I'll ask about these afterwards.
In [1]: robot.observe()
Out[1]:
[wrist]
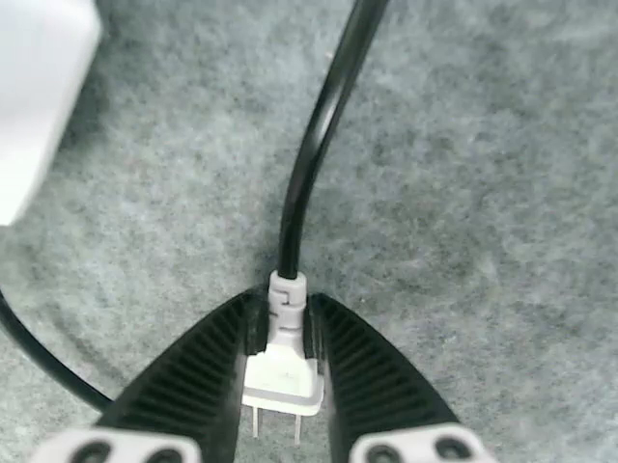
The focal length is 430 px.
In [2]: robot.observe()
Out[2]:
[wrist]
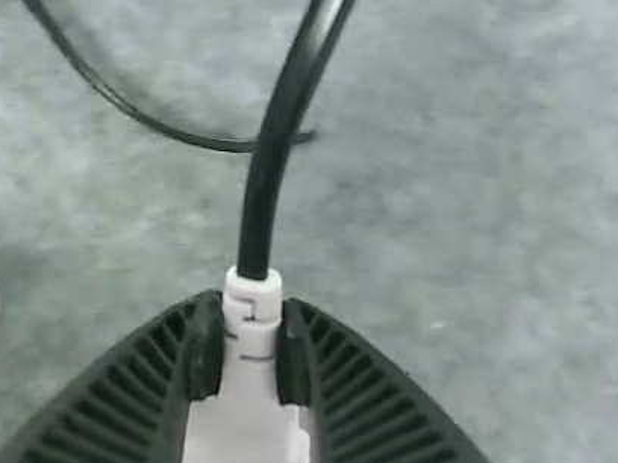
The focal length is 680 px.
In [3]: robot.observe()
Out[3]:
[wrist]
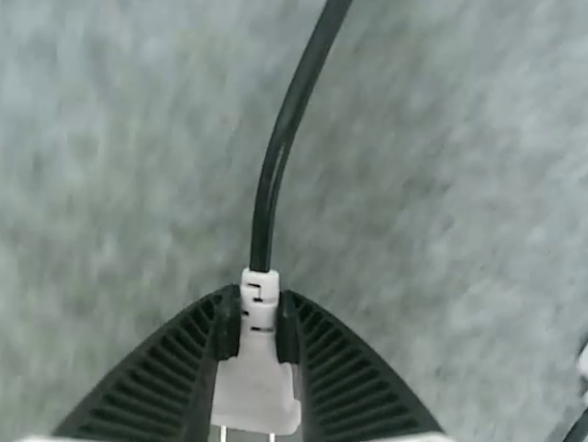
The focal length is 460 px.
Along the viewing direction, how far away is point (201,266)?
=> approx. 13.7 centimeters
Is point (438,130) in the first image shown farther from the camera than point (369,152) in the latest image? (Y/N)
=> N
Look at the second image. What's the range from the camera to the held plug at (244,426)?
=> approx. 12.4 centimeters
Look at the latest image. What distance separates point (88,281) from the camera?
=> approx. 13.1 centimeters
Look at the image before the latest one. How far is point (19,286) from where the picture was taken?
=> approx. 20.7 centimeters
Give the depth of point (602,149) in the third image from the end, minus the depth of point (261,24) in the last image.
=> -3.5 centimeters
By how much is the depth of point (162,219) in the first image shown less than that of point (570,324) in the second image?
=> 14.0 centimeters
